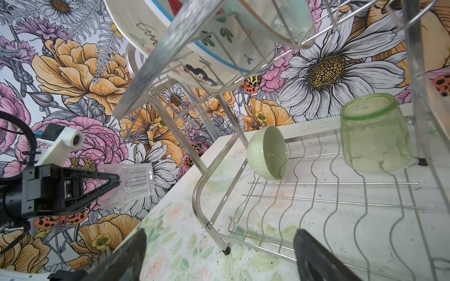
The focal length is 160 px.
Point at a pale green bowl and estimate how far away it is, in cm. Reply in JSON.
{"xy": [261, 158], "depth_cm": 31.0}
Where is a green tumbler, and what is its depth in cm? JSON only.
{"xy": [375, 139], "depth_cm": 22.4}
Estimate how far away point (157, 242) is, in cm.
50.4
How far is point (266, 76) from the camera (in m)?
0.591
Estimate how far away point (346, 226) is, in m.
0.259
